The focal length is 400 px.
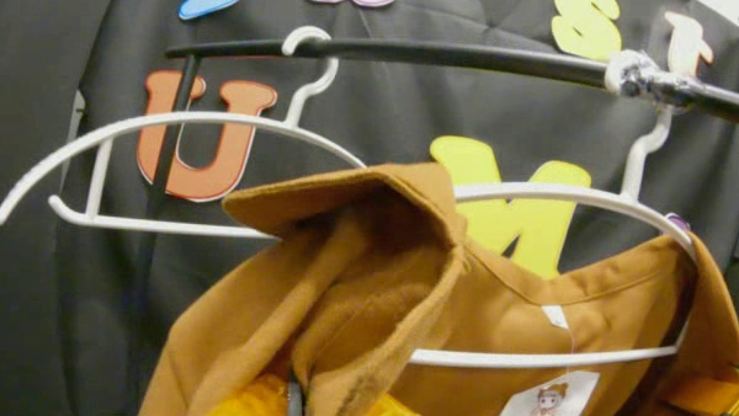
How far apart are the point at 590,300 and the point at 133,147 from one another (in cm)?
77.0

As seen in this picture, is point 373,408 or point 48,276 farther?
point 48,276

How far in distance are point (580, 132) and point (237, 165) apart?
610 millimetres

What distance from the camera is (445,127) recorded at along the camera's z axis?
2.093 feet

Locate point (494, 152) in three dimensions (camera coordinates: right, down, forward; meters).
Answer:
(0.213, -0.103, 0.627)

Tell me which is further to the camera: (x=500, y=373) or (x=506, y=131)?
(x=506, y=131)

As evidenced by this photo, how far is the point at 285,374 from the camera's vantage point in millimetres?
126

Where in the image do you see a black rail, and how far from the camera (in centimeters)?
(463, 58), 18.2 centimeters

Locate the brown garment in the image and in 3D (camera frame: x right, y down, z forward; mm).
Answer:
[512, 319], at (67, 58, 164)

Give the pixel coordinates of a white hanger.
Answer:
(579,191)

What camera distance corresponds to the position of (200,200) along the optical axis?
0.640 metres

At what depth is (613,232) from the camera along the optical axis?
23.29 inches

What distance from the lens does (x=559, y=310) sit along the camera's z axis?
0.573 ft

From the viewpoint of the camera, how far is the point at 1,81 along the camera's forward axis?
43.2 cm

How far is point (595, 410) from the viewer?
0.150 meters

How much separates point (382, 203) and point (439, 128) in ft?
1.767

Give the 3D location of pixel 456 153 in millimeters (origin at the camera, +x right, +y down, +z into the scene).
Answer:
(145, -100, 625)

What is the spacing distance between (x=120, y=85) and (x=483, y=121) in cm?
71.2

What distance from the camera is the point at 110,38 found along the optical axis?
0.618 m
